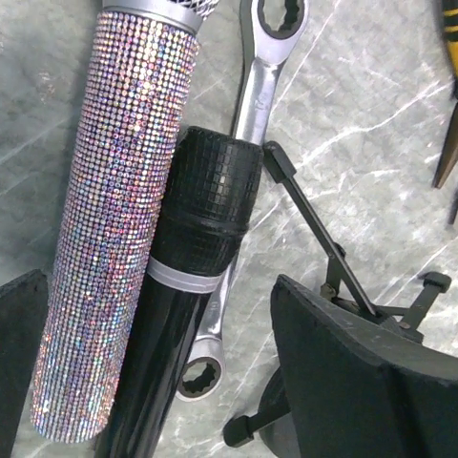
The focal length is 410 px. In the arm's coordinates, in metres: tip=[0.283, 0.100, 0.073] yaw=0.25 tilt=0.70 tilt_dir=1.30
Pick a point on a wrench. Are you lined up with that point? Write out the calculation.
Wrench: at (268, 43)
Where the gripper would land if lowered vertically: (139, 258)
Error right in the image ≈ 0.072 m
Error up in the image ≈ 0.090 m
Image right, in the arm's axes = (cos(yaw), sin(yaw)) = (cos(0.25), sin(0.25)) = (0.969, 0.247)
Image up, in the arm's axes = (-sin(yaw), cos(yaw)) = (-0.247, 0.969)
Move = error right × image right + error up × image up = 0.072 × (0.969, 0.247) + 0.090 × (-0.247, 0.969) = (0.048, 0.105) m
Goal = tip + move = (0.283, 0.100) + (0.048, 0.105) = (0.331, 0.205) m
Distance to move = √(0.048² + 0.105²) = 0.115 m
Lined up (within 0.02 m)? 0.115 ≥ 0.02, so no
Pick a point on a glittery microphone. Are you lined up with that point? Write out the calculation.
Glittery microphone: at (145, 42)
Where the gripper would land if lowered vertically: (139, 258)
Error right in the image ≈ 0.002 m
Error up in the image ≈ 0.082 m
Image right, in the arm's axes = (cos(yaw), sin(yaw)) = (cos(0.25), sin(0.25)) = (0.969, 0.247)
Image up, in the arm's axes = (-sin(yaw), cos(yaw)) = (-0.247, 0.969)
Move = error right × image right + error up × image up = 0.002 × (0.969, 0.247) + 0.082 × (-0.247, 0.969) = (-0.018, 0.080) m
Goal = tip + move = (0.283, 0.100) + (-0.018, 0.080) = (0.265, 0.180) m
Distance to move = √((-0.018)² + 0.080²) = 0.082 m
Lined up (within 0.02 m)? 0.082 ≥ 0.02, so no
